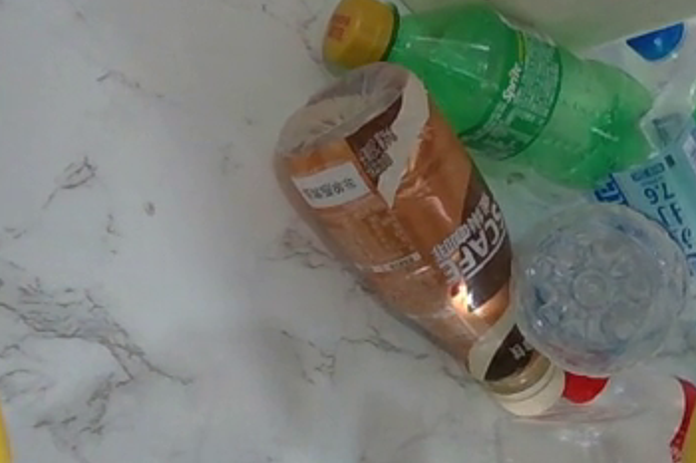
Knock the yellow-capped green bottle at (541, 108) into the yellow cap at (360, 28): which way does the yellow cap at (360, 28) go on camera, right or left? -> Left
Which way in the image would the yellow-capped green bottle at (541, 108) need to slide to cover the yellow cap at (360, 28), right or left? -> Left
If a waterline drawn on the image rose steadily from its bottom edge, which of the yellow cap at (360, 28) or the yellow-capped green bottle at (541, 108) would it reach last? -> The yellow cap
